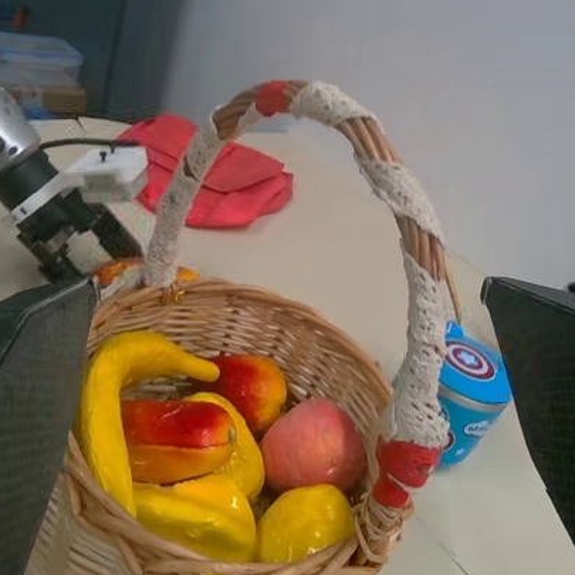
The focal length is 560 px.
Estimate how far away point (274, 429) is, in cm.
33.1
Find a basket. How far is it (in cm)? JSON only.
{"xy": [92, 555], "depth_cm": 22.0}
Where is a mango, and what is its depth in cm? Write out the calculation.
Location: (178, 439)
Endpoints: (178, 401), (178, 480)
Apparent span = 480 - 401 = 79 px
True span: about 3.9 cm
Depth = focal length * true span / apparent span = 560 * 3.9 / 79 = 27.6 cm
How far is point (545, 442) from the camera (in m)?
0.08
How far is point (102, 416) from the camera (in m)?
0.26
